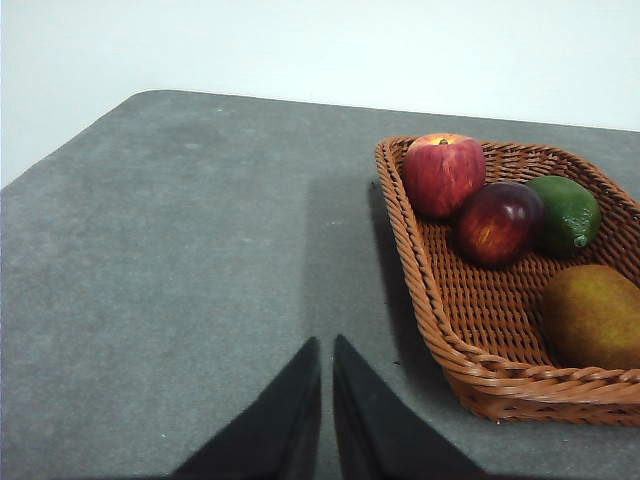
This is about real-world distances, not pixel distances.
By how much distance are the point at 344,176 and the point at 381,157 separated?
0.107 metres

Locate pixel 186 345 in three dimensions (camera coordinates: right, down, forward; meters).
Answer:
(-0.083, 0.062, 0.268)

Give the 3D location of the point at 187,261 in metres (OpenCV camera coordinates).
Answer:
(-0.104, 0.016, 0.337)

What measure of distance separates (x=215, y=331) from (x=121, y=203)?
0.606 feet

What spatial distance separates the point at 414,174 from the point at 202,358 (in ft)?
0.732

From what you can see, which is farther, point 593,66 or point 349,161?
point 593,66

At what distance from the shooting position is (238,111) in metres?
0.639

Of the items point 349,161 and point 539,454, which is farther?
point 349,161

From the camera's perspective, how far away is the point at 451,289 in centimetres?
32.0

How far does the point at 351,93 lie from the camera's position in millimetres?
699

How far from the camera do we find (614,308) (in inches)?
9.74

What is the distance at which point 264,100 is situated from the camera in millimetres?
697

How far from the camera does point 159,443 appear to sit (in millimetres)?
216

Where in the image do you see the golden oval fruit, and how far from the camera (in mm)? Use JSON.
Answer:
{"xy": [591, 315], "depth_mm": 249}

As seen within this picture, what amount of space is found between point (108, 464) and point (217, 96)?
0.585m

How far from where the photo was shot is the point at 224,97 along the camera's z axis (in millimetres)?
689

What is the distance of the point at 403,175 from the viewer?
394 mm

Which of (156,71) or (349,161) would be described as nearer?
(349,161)

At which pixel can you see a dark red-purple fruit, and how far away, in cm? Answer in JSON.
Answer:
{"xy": [497, 221], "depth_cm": 32.0}
